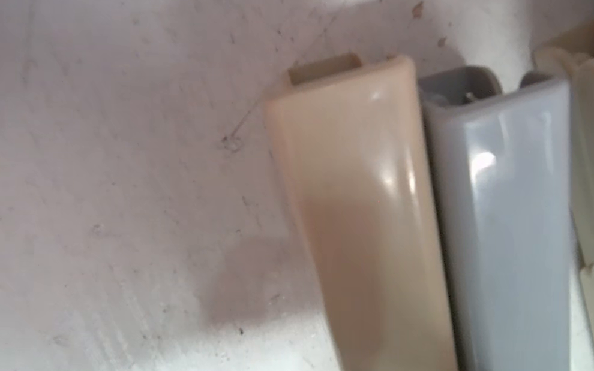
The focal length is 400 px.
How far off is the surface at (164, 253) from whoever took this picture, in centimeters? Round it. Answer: The surface at (164, 253) sits about 11 centimeters away.
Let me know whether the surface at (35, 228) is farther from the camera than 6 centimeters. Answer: Yes
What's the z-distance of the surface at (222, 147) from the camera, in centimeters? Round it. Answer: I'd estimate 10 centimeters.
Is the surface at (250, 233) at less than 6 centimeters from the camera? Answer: No
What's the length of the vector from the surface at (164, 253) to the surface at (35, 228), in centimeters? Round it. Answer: Roughly 3 centimeters in a straight line.
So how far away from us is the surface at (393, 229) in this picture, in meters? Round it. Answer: 0.08 meters, roughly.
